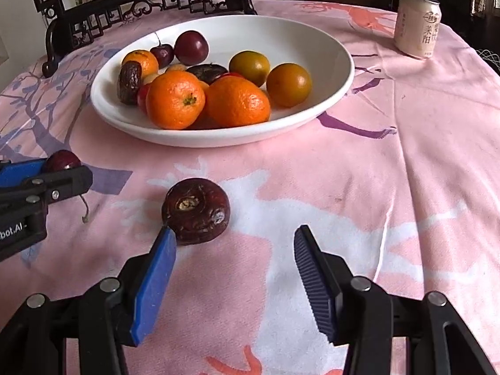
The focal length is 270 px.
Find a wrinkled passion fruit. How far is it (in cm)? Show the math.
Pixel: (197, 211)
Edges: (161, 216), (229, 205)
Span in the image = √((229 - 161)² + (216 - 205)²) = 69 px
Actual span ≈ 3.9 cm
Distance from the camera = focal length × actual span / span in the image = 270 × 3.9 / 69 = 15.3 cm
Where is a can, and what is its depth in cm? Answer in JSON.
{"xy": [417, 25], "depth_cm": 26.6}
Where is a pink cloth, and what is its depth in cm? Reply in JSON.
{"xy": [439, 162], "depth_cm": 16.9}
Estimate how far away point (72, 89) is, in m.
0.314
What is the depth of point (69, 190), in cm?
14.0
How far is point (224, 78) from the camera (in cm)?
17.1
